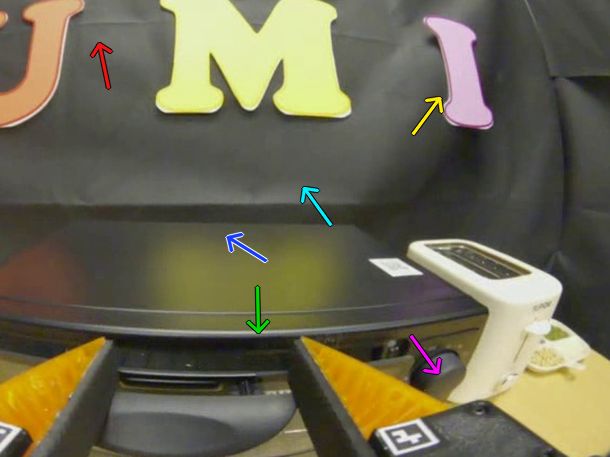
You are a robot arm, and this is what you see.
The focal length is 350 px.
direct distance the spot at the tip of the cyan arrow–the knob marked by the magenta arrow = 45 centimeters
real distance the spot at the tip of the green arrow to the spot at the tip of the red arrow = 60 centimeters
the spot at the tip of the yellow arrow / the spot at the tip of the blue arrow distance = 59 centimeters
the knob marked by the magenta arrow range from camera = 18 centimeters
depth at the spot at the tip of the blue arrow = 32 centimeters
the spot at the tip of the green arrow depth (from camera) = 16 centimeters
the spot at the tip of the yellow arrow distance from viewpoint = 66 centimeters
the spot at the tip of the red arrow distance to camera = 44 centimeters
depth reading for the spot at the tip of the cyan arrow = 59 centimeters
